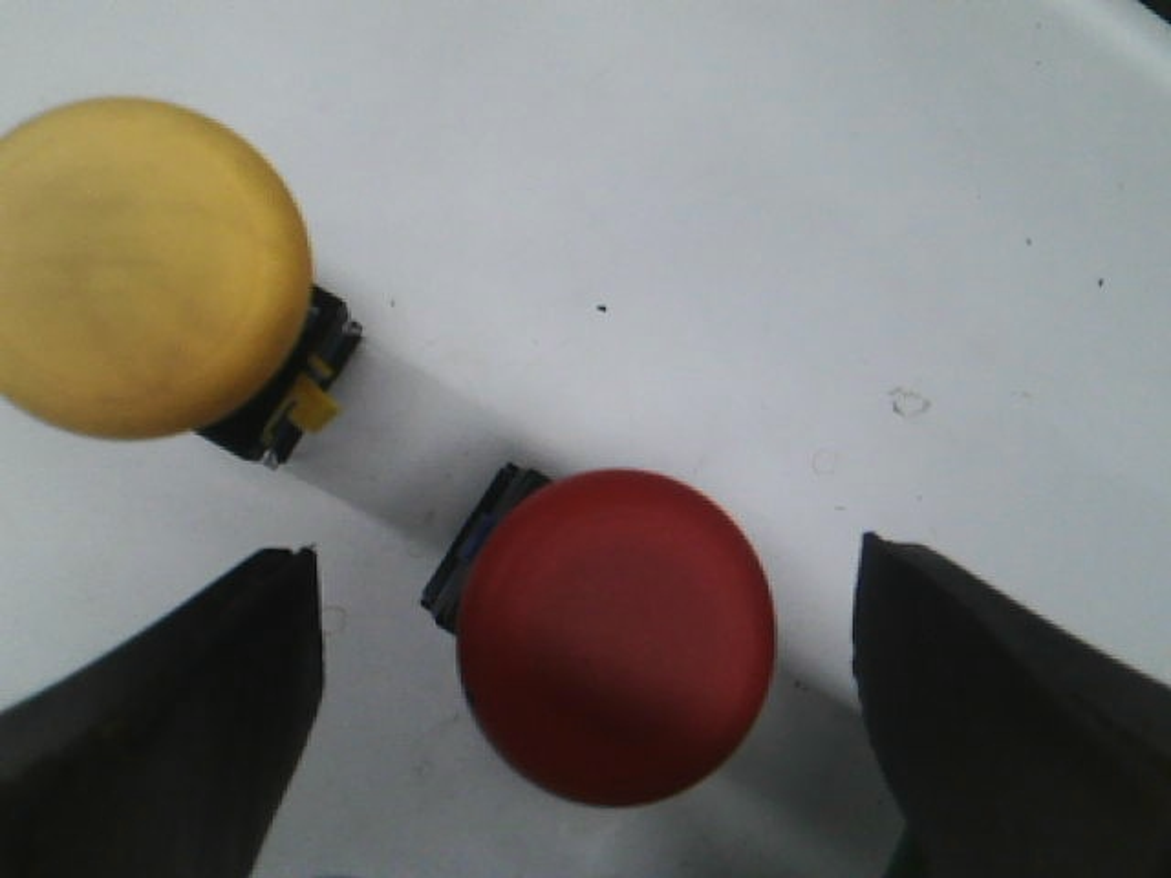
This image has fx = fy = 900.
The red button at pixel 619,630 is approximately 1.5 inches in width.
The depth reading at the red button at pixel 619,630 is 4.1 inches.
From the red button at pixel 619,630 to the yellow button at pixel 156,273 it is 2.6 inches.
